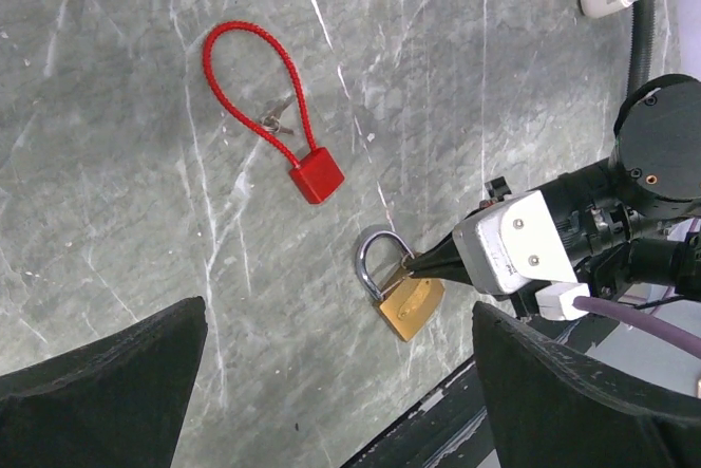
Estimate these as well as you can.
What is the projected distance from the fingertips to the padlock at column 409, row 296 along the approach direction? Report lengths in mm.
152 mm

Operator question: is the padlock at column 409, row 296 on the right of the gripper? True or false?
true

